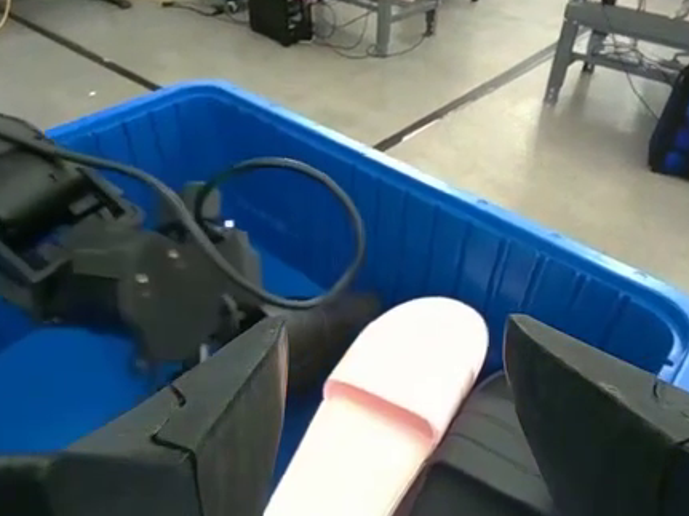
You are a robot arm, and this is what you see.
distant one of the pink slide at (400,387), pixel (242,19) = Pixel (242,19)
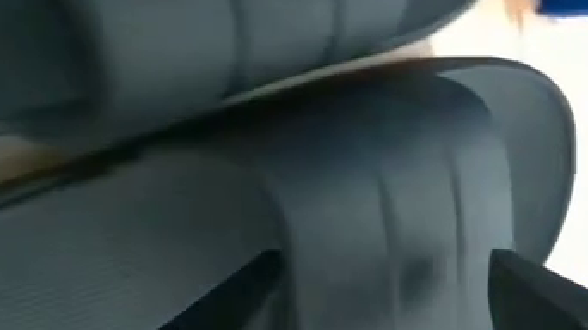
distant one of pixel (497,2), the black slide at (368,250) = Pixel (497,2)
